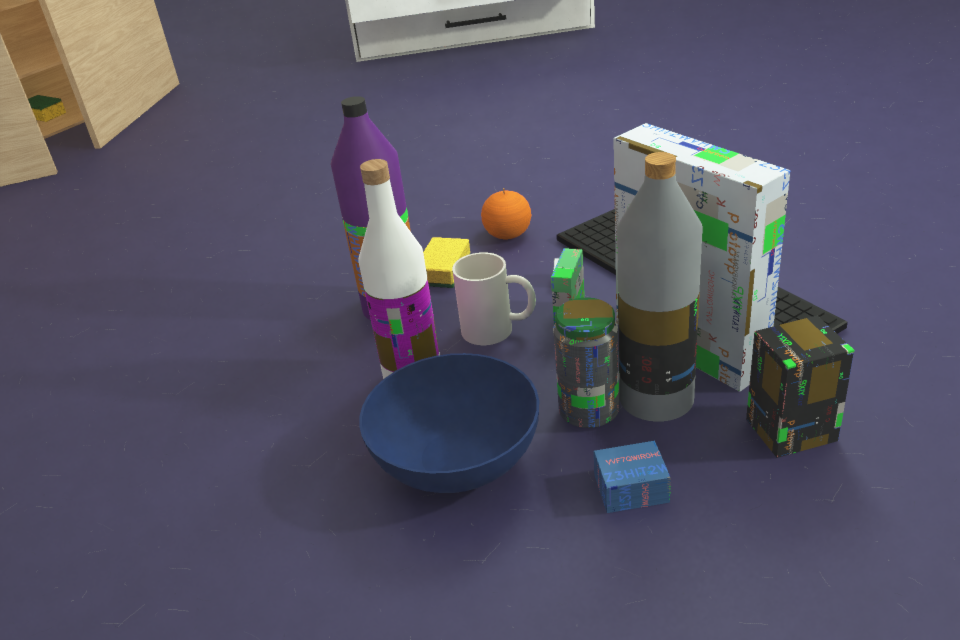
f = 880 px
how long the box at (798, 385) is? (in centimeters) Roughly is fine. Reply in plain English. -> The real-world length of the box at (798, 385) comes to approximately 15 cm.
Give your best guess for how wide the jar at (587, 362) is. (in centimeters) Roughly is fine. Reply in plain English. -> Width-wise, the jar at (587, 362) comes in at 7 cm.
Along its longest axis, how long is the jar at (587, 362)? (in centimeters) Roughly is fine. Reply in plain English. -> The real-world length of the jar at (587, 362) comes to approximately 15 cm.
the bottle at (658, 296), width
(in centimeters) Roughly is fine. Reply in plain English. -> Measured across, the bottle at (658, 296) comes to 8 cm.
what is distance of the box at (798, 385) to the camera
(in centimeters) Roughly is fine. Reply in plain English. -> The distance between the lens and the box at (798, 385) is 90 cm.
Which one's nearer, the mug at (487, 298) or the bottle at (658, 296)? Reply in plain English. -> Between the bottle at (658, 296) and the mug at (487, 298), the nearer to the camera turns out to be the bottle.
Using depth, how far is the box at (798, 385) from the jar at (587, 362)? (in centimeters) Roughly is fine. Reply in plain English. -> The jar at (587, 362) lies at a distance from the box at (798, 385) of about 22 cm.
